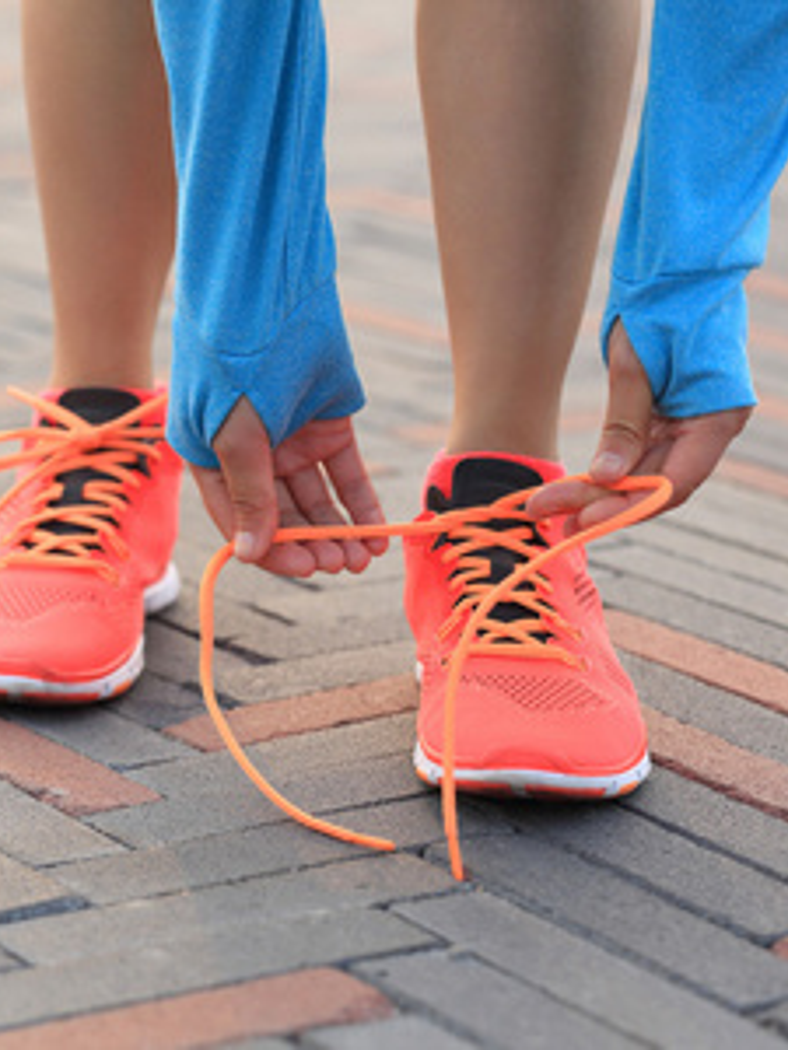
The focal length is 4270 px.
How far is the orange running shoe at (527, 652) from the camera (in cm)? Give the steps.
Opposite edges: (527, 456), (527, 795)
Actual size across the view ≈ 15.1 cm
Size in pixels = 795 − 456 = 339 px
Distance = focal length × actual size / size in pixels = 4270 × 15.1 / 339 = 190.2 cm
